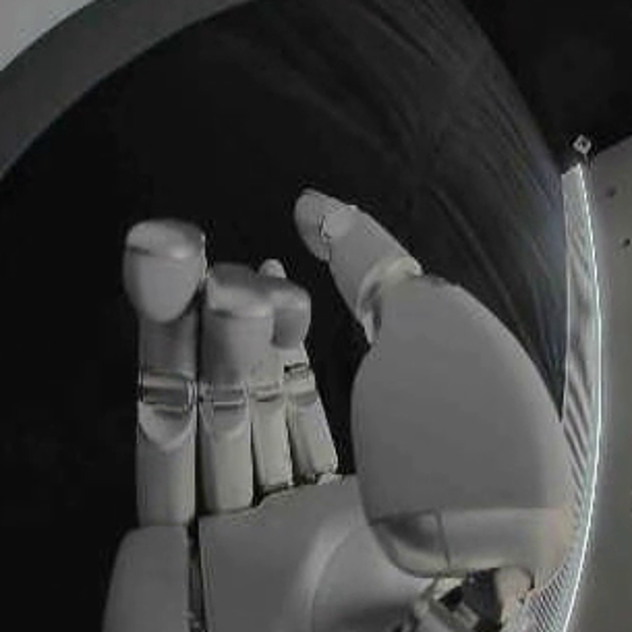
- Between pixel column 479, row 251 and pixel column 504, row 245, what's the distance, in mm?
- 245 millimeters
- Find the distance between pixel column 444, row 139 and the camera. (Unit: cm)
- Approximately 101.7 centimeters.
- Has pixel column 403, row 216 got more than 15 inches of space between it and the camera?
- yes
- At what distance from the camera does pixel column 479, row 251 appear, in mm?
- 1033 millimeters.
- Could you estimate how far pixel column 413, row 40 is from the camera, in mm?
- Close to 1027 millimeters.
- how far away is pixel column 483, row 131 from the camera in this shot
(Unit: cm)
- I'd say 118.3 centimeters.
